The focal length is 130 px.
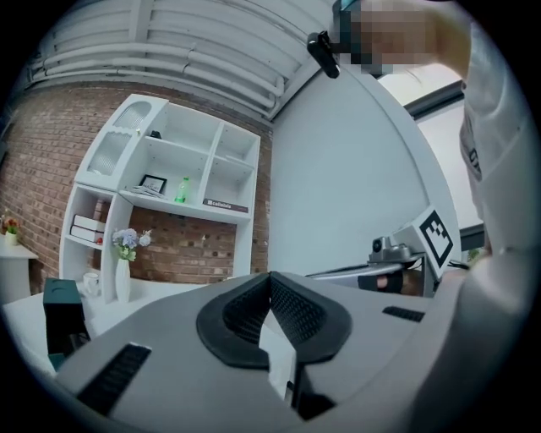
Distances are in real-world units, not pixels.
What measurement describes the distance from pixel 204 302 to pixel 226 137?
106.0cm

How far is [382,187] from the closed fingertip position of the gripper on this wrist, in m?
0.63

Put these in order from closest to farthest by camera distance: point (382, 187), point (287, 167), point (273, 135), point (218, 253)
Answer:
point (382, 187) < point (218, 253) < point (287, 167) < point (273, 135)

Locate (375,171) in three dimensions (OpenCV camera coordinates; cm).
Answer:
(51.3, -19.1, 48.9)

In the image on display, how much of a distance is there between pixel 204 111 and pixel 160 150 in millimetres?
791

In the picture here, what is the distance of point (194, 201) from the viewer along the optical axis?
2.494 ft

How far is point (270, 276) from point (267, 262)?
1018mm

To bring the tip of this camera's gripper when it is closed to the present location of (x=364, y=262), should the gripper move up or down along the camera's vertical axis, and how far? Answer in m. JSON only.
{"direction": "down", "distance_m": 0.175}

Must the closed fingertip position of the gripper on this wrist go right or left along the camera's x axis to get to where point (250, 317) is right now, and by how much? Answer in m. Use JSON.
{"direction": "left", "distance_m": 0.020}

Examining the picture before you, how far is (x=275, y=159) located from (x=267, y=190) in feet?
1.19

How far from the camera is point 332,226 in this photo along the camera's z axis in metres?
0.64

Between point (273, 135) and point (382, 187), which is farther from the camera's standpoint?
point (273, 135)

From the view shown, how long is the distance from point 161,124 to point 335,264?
1343 millimetres

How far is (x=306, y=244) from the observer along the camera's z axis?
0.76m

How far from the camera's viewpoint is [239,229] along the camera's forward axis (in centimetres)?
84.3

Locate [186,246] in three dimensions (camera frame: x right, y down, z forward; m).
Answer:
(-0.543, 0.234, 0.741)

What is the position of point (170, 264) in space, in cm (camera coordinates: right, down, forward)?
(-62.5, 33.9, 65.8)

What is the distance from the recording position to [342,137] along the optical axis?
66.6 centimetres

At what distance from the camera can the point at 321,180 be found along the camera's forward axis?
0.76m

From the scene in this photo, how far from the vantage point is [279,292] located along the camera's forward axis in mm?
85

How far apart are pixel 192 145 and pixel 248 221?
28.48 inches

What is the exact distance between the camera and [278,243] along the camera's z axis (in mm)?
979

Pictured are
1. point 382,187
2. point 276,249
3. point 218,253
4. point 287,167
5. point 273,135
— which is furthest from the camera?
point 273,135

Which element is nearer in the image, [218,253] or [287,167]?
[218,253]

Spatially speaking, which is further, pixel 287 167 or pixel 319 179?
pixel 287 167

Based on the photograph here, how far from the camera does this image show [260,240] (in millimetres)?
1057

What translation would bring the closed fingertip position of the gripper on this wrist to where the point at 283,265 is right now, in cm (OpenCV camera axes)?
(10.1, 33.9, 76.9)
